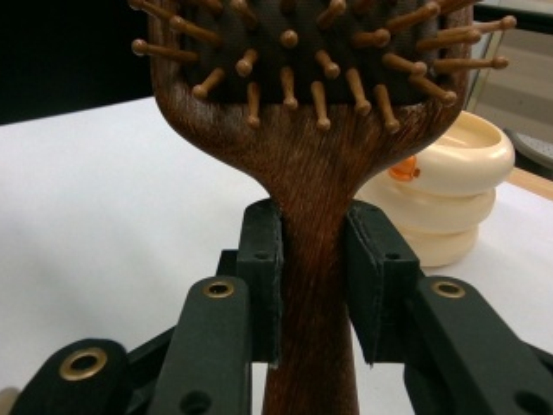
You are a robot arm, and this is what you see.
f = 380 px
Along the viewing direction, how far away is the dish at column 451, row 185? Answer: ~240 millimeters
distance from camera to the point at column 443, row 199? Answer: ~251 millimeters
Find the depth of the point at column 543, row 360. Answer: ~62 millimeters
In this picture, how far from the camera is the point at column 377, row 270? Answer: ~71 millimeters
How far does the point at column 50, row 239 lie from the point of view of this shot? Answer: ~287 millimeters
